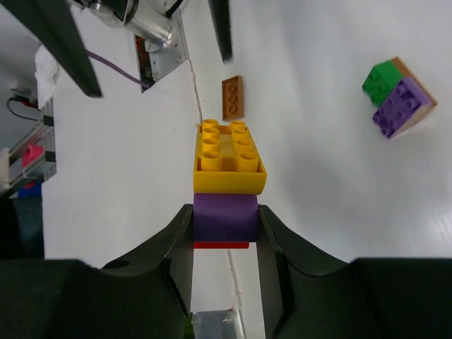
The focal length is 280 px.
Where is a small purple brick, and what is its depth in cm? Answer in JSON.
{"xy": [224, 218], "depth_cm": 12.9}
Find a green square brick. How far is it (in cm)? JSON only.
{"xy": [383, 78], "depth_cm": 26.8}
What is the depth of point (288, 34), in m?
0.378
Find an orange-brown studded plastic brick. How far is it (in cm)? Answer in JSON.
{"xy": [233, 86], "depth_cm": 41.7}
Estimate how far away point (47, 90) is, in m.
0.808
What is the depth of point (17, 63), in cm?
103.4
